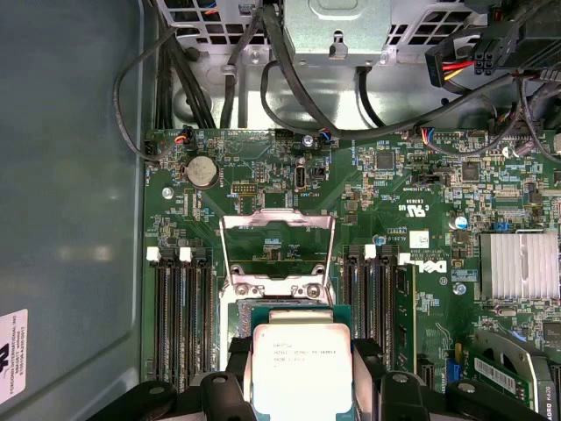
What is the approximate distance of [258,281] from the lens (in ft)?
0.73

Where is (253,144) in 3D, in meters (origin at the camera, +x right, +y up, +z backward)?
(-0.018, 0.048, -0.235)

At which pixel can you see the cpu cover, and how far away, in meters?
(276, 254), 0.231 meters

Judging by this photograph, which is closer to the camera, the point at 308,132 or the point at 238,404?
the point at 238,404

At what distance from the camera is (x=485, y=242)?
226 mm

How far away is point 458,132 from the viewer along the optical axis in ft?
0.77

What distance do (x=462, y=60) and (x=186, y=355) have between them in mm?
245

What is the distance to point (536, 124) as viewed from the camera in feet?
0.77

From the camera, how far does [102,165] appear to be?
0.18m

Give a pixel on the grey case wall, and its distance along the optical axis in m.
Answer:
(70,219), 0.153 m

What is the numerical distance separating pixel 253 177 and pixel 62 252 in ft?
0.40

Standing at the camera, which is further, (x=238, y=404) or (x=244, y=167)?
(x=244, y=167)

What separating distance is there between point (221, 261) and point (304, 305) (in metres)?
0.09

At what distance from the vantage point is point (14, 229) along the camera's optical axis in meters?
0.12

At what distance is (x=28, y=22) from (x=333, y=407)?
0.19 metres

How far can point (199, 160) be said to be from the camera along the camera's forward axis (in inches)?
9.01

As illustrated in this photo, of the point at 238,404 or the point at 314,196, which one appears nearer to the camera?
the point at 238,404

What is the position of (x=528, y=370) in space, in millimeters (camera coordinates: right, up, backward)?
(116, -73, -161)

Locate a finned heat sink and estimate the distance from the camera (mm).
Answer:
[519,263], 219 mm

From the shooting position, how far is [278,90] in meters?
0.25
